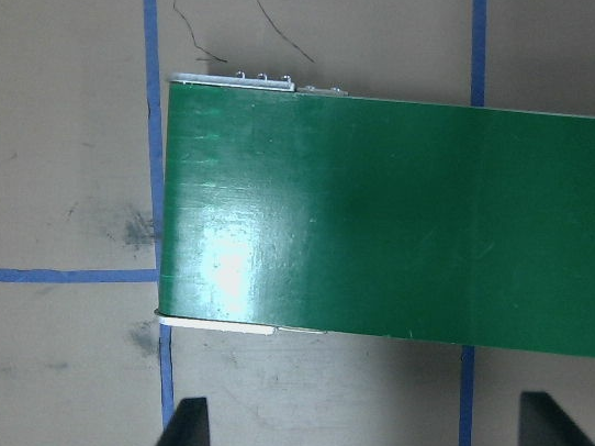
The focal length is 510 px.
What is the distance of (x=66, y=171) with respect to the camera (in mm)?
406

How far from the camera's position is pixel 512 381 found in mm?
396

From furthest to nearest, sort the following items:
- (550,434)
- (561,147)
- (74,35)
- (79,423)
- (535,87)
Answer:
(79,423) > (74,35) > (535,87) > (561,147) > (550,434)

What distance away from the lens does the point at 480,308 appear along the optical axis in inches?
12.61

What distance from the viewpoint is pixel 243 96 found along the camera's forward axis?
1.044 ft

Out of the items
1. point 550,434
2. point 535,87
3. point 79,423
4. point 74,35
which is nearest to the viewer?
point 550,434

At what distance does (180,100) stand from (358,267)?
0.154m

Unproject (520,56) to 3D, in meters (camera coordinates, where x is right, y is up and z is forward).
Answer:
(0.165, 0.123, 0.366)

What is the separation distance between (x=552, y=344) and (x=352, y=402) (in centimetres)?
16.4

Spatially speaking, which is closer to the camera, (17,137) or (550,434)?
(550,434)

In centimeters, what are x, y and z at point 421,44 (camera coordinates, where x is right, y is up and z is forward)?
(9.1, 13.2, 37.1)

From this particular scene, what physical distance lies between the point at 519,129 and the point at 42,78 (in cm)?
35.0

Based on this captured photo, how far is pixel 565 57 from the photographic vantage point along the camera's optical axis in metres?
0.364

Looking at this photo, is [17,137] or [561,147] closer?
[561,147]

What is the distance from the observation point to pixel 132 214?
0.406 m

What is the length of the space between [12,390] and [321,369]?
0.258 meters

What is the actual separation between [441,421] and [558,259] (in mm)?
170

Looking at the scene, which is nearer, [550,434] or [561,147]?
[550,434]

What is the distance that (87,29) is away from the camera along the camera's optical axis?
1.282 ft

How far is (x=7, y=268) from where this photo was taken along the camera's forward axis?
421 mm

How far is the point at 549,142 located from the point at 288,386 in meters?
0.266

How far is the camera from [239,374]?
1.361 ft

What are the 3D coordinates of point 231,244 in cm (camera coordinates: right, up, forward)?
(-4.3, -1.4, 33.0)
